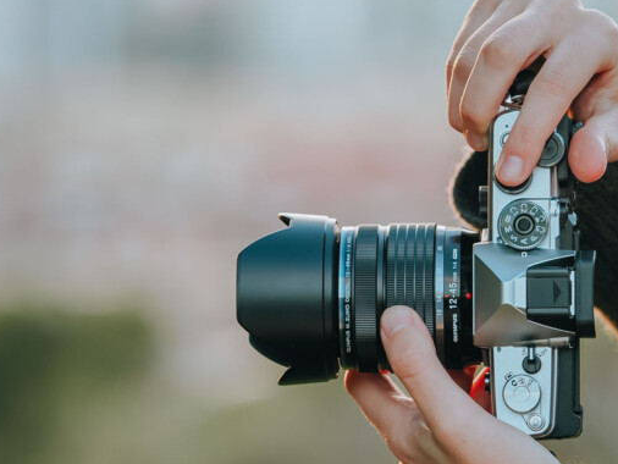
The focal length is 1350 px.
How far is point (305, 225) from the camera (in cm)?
54.4
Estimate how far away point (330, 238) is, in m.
0.54
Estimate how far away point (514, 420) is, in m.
0.51
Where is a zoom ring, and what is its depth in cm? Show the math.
Pixel: (365, 298)
Edge pixels: (365, 225), (365, 371)
Size in pixels = 371 - 225 = 146 px
Real size ~ 5.8 cm
Depth = focal length * real size / size in pixels = 1350 * 5.8 / 146 = 53.6 cm
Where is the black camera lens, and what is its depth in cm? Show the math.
Pixel: (352, 292)
Edge pixels: (237, 302), (469, 285)
Size in pixels = sqrt((469 - 237)**2 + (302 - 285)**2) = 233 px
Real size ~ 9.2 cm
Depth = focal length * real size / size in pixels = 1350 * 9.2 / 233 = 53.3 cm
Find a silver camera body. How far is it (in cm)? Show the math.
Pixel: (534, 290)
Edge pixels: (517, 97), (536, 436)
Size in pixels = sqrt((536 - 517)**2 + (436 - 97)**2) = 340 px
Real size ~ 12.8 cm
Depth = focal length * real size / size in pixels = 1350 * 12.8 / 340 = 50.8 cm
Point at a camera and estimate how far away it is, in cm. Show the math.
Pixel: (445, 285)
Edge pixels: (239, 299), (591, 281)
Size in pixels = sqrt((591 - 239)**2 + (299 - 281)**2) = 352 px
Real size ~ 13.7 cm
Depth = focal length * real size / size in pixels = 1350 * 13.7 / 352 = 52.5 cm
